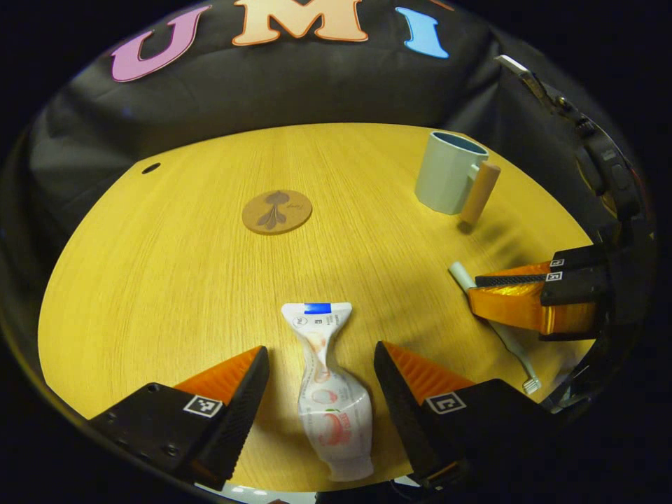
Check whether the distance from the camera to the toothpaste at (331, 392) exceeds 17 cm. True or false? False.
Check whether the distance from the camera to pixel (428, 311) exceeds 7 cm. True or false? True.
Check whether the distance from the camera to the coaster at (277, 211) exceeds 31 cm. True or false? False.
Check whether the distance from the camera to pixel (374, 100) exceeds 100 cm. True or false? False.
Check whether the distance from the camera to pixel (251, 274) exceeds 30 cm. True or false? False.
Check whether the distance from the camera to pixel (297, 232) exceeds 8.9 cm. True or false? True.
